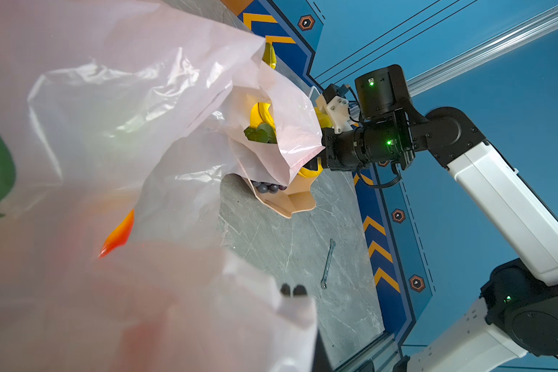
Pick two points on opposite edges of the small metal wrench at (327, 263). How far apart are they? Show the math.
Physical size ≈ 11.9 cm
Endpoints: (323, 288), (333, 239)
Size in the image = sqrt((333 - 323)^2 + (288 - 239)^2) = 50 px
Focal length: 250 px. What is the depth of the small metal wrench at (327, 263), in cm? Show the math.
Distance from the camera = focal length * physical size / size in the image = 250 * 11.9 / 50 = 59.5 cm
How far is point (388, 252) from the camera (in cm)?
81.3
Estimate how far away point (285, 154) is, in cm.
31.5
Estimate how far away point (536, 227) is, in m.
0.30
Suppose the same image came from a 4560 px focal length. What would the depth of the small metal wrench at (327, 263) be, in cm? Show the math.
Distance from the camera = focal length * physical size / size in the image = 4560 * 11.9 / 50 = 1085.3 cm
